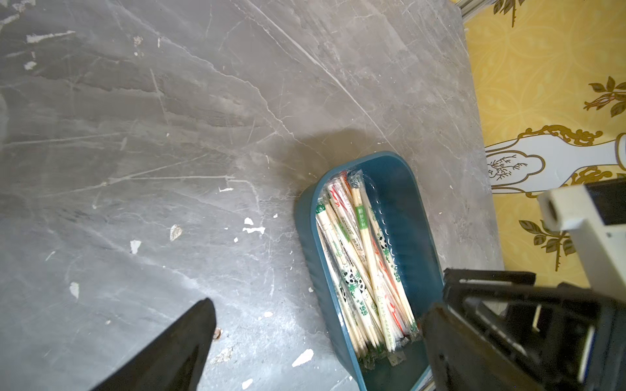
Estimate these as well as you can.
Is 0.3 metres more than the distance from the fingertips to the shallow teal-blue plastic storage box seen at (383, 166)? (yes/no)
Yes
